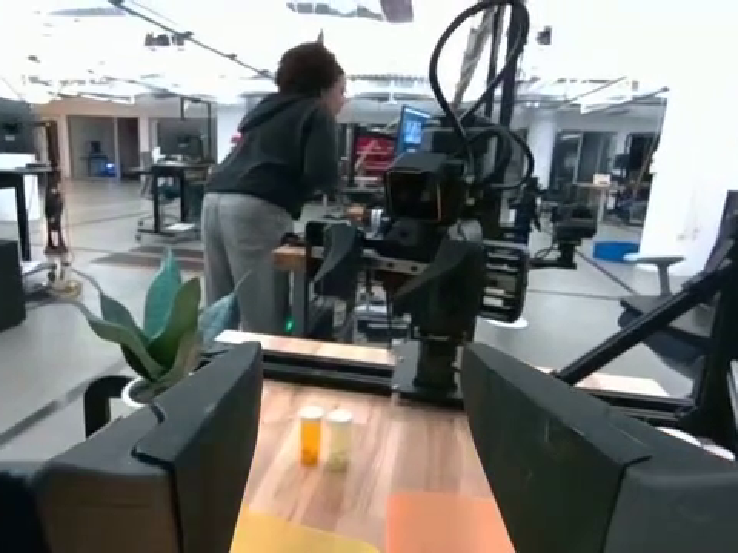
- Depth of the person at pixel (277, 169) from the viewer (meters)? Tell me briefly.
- I'd estimate 1.82 meters.
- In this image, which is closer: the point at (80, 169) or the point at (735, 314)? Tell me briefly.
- I'd say the point at (735, 314).
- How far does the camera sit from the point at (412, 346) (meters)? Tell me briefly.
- 0.86 meters.
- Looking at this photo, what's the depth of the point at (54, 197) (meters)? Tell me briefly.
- It's 4.05 meters away.
